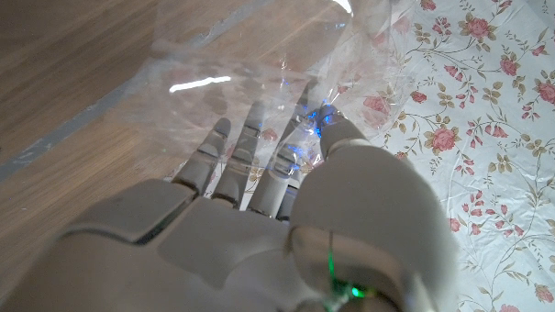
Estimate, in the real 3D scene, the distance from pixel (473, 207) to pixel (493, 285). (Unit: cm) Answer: Approximately 17.0 centimeters.
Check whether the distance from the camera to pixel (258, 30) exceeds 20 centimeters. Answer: yes
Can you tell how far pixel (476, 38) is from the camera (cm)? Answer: Depth: 57.8 centimeters.
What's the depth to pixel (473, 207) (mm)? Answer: Roughly 505 millimeters from the viewpoint.
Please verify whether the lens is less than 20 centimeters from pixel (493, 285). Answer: no
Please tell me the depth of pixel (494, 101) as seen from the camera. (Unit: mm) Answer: Depth: 548 millimeters.
